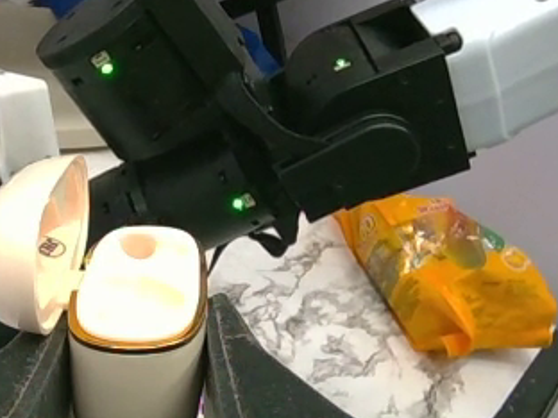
I'm trying to tell which is farther from the camera, the charging case at pixel column 135, row 383 or the orange packet at pixel column 448, row 267. Reply in plain English.
=> Comparing the orange packet at pixel column 448, row 267 and the charging case at pixel column 135, row 383, the more distant object is the orange packet.
depth from camera for the point at column 236, row 265
Reply in plain English.
=> The estimated depth of the point at column 236, row 265 from the camera is 59.8 centimeters.
Depth estimate for the point at column 245, row 272, please. Reply in plain English.
=> The estimated depth of the point at column 245, row 272 from the camera is 59.8 centimeters.
